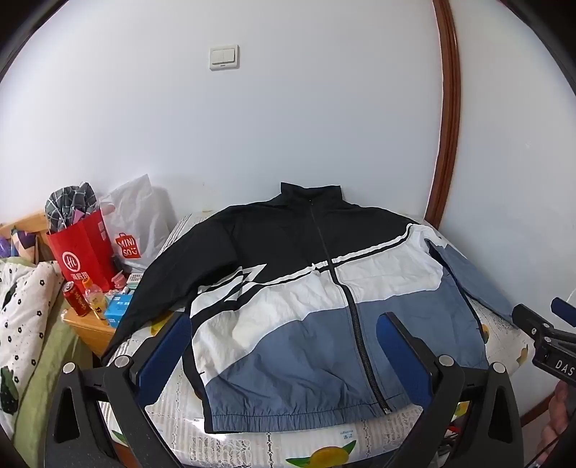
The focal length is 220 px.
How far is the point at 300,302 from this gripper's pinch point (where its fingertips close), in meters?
0.227

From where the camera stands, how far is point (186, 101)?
1.650 ft

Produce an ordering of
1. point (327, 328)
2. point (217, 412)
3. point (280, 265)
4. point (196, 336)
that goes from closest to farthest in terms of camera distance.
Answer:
point (217, 412)
point (196, 336)
point (327, 328)
point (280, 265)

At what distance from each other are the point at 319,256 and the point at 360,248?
11.5 cm

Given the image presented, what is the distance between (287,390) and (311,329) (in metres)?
0.099

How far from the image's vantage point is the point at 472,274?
0.398 metres

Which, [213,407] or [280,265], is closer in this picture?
[213,407]

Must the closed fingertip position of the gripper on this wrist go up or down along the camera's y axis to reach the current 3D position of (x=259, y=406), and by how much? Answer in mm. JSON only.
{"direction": "down", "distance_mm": 149}

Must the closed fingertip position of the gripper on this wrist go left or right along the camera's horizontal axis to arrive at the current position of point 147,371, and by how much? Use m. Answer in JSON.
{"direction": "left", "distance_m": 0.050}

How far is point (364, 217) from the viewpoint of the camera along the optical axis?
65.2 centimetres

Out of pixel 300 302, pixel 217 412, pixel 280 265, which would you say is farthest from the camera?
pixel 280 265

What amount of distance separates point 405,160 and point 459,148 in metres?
0.237

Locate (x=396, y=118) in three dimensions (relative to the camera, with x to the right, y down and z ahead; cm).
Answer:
(37.2, -43.2, 57.4)

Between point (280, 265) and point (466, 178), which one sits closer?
point (280, 265)

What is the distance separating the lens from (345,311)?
13.12 inches

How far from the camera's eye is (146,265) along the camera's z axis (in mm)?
640

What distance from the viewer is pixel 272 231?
56.6 centimetres

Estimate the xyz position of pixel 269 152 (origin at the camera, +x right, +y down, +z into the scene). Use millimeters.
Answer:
(-47, -292, 624)

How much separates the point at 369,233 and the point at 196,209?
556 millimetres

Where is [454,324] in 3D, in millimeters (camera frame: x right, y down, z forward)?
(308, 138, 296)

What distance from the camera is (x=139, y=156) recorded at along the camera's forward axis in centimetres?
57.1

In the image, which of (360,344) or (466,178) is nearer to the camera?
(360,344)

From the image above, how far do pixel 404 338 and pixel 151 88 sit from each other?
0.798 meters

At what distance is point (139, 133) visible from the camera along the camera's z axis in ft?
1.733

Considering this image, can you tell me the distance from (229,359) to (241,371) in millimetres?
23

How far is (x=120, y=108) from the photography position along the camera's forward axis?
460 mm

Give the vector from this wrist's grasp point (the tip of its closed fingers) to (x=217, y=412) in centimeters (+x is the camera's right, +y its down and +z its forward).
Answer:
(-7.5, 14.8, 5.9)
